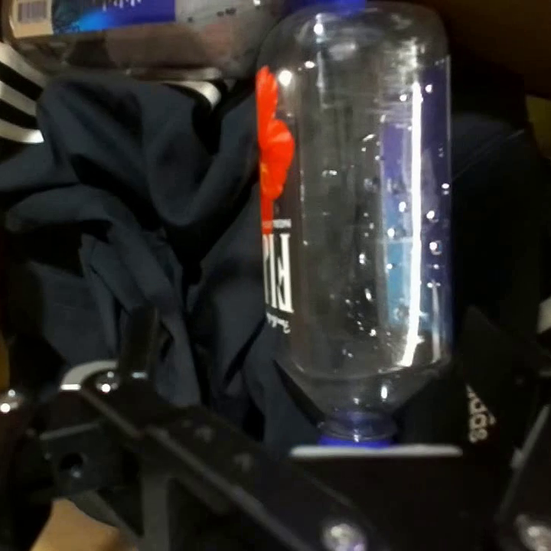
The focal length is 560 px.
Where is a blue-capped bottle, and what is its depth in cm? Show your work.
Position in the image: (353, 108)
Edge pixels: (262, 223), (449, 221)
Size in pixels = √((449 − 262)² + (223 − 221)²) = 187 px
Physical size ≈ 6.8 cm
Distance from the camera = focal length × physical size / size in pixels = 560 × 6.8 / 187 = 20.4 cm
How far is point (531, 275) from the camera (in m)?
0.216
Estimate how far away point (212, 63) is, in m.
0.241
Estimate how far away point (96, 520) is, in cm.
33.2
